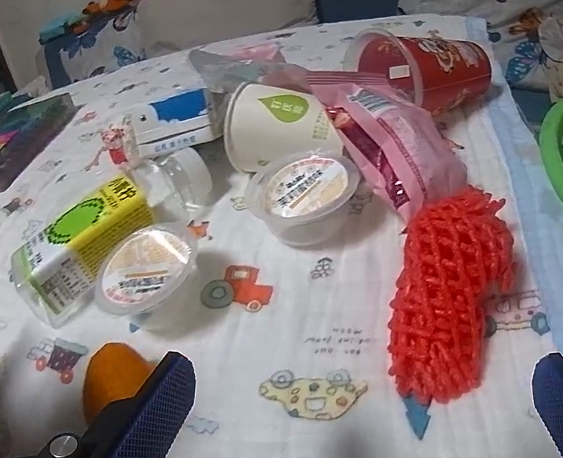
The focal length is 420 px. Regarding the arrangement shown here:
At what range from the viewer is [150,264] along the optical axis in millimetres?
235

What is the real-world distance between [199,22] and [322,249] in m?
1.213

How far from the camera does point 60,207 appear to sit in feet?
1.283

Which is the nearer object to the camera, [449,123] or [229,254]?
[229,254]

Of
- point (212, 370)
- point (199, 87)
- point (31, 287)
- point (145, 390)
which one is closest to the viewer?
point (145, 390)

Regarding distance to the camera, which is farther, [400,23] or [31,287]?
[400,23]

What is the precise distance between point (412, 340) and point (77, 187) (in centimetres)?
37.7

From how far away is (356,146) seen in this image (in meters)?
0.243

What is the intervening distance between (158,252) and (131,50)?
138.6cm

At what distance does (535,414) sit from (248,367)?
14.0 cm

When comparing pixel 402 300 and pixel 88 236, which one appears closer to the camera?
pixel 402 300

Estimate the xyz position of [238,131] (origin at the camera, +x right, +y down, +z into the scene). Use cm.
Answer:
(-3.1, -6.7, 28.5)

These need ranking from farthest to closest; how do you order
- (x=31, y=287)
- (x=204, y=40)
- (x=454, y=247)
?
(x=204, y=40), (x=31, y=287), (x=454, y=247)

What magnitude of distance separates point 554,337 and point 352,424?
106 mm

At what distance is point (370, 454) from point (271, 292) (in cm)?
10.9

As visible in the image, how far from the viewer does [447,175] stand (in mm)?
225

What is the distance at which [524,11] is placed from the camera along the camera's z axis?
958mm

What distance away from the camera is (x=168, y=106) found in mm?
302

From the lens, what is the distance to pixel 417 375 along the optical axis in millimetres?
171

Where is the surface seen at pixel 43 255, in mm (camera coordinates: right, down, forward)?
(-162, 17, 250)

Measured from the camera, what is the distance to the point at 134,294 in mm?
216

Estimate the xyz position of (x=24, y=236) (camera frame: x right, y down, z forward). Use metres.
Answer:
(-0.267, 0.005, 0.372)

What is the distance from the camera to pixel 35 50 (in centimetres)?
169.1
